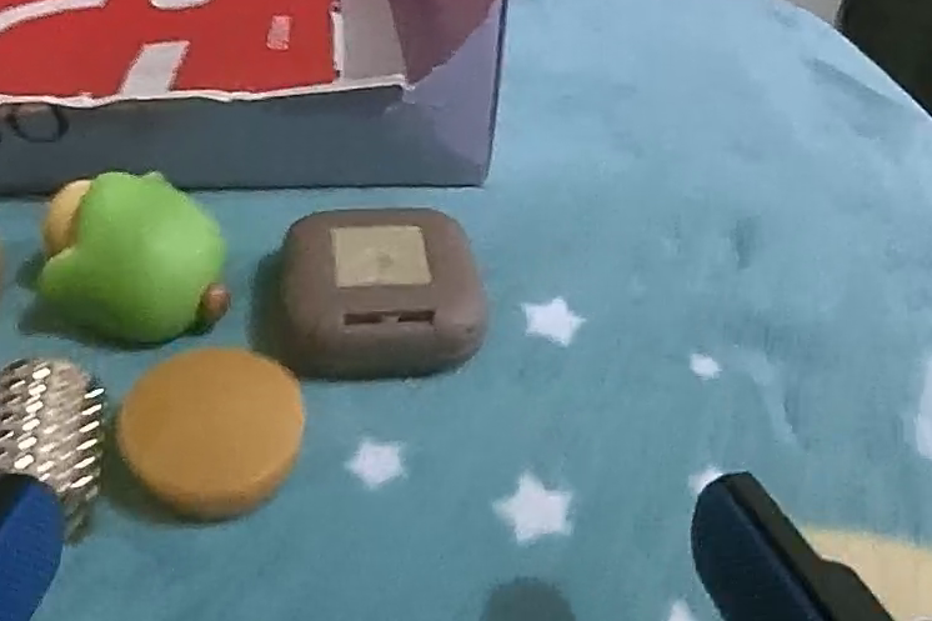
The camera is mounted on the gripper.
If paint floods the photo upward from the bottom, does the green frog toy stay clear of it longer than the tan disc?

yes

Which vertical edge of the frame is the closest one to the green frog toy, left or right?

left

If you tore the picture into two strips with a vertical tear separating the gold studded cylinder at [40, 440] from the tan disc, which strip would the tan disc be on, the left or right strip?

right

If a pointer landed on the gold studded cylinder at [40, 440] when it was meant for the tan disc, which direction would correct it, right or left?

right

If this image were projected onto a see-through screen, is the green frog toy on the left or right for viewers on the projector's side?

left

